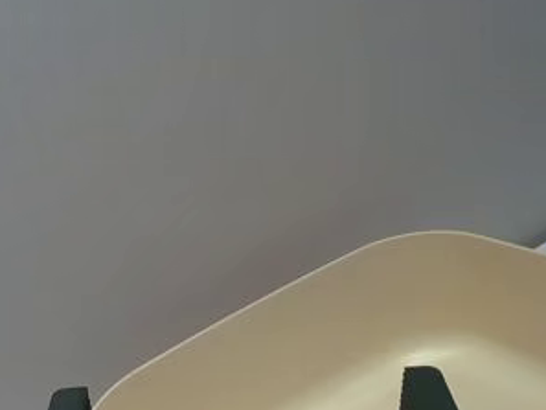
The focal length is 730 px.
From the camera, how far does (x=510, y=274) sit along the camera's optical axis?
1.287 feet

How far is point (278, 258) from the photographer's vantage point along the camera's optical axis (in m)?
0.435

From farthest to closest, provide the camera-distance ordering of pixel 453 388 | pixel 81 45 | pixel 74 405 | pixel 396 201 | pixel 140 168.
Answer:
1. pixel 396 201
2. pixel 453 388
3. pixel 140 168
4. pixel 81 45
5. pixel 74 405

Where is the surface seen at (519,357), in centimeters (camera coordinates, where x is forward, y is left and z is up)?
(40.3, -13.4, -8.4)

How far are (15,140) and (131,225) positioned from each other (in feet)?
0.246

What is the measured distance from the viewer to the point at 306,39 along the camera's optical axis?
417 mm

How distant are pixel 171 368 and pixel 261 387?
2.25 inches

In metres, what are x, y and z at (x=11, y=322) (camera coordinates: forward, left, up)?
(0.351, 0.131, -0.059)

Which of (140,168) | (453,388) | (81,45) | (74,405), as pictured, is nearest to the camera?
(74,405)

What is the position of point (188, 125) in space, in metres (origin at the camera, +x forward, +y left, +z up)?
(0.387, 0.045, 0.042)

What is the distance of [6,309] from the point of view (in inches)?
13.74

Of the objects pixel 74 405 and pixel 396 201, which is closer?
pixel 74 405

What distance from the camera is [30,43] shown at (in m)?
0.333

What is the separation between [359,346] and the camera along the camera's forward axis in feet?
1.411

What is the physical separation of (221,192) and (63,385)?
13.6 centimetres

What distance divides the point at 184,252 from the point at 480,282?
6.50 inches

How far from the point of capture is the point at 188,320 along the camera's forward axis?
408mm

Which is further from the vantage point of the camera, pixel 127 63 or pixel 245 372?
pixel 245 372

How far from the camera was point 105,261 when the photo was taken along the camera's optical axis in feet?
1.227

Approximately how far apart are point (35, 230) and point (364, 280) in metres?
0.191

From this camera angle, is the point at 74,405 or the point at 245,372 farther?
the point at 245,372

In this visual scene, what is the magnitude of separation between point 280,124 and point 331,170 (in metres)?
0.048

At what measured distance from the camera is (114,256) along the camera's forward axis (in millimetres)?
377
